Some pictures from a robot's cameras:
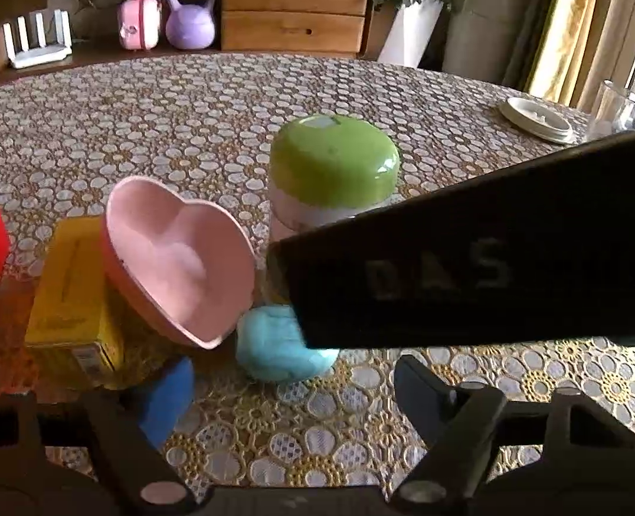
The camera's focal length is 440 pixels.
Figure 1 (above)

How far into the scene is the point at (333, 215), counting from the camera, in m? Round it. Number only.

0.14

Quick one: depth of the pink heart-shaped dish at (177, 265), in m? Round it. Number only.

0.18

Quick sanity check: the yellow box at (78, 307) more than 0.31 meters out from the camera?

no

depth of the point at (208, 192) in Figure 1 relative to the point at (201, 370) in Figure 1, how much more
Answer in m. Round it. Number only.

0.08

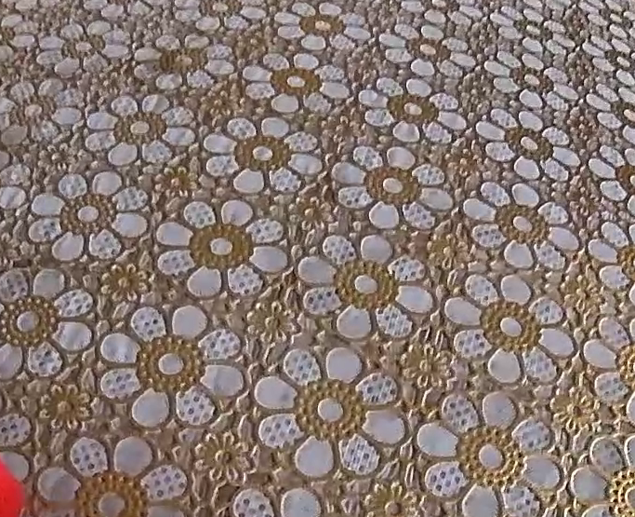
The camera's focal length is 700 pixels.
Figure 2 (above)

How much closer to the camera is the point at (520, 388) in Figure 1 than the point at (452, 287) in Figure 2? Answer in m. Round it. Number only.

0.05

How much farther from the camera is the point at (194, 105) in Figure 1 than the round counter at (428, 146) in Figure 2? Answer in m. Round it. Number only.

0.07

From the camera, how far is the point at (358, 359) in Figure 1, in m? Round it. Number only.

0.18

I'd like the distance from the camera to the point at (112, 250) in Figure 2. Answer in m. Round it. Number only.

0.22

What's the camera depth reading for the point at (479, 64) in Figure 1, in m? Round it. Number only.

1.55

